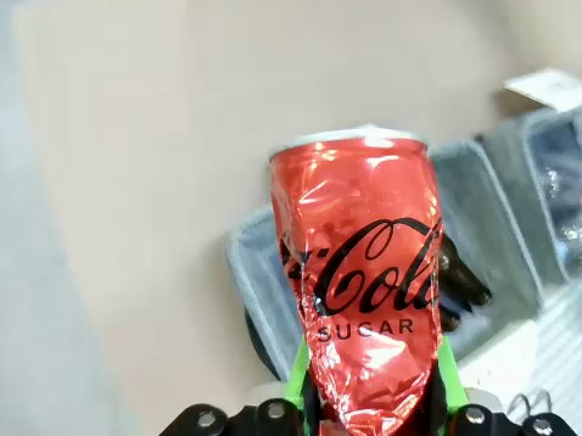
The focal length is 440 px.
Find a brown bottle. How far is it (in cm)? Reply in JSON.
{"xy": [458, 281], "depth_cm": 48.1}
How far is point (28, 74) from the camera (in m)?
0.357
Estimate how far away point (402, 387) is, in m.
0.123
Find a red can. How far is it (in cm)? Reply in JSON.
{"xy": [353, 193], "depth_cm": 11.9}
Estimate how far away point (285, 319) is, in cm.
43.0
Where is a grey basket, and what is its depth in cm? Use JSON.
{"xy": [485, 235], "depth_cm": 50.3}
